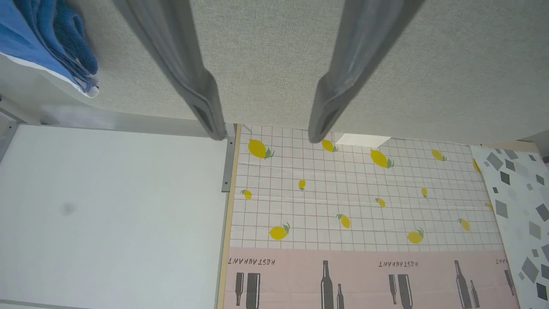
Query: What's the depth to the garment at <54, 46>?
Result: 21.0 cm
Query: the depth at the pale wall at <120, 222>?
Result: 90.7 cm
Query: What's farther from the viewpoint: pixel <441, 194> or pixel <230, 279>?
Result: pixel <441, 194>
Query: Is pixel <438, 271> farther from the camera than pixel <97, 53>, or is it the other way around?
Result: pixel <438, 271>
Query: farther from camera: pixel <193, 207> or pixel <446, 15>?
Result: pixel <193, 207>
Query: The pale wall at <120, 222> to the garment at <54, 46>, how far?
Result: 91.9 cm
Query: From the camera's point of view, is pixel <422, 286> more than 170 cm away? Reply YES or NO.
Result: NO
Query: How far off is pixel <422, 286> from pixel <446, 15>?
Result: 99.9 cm
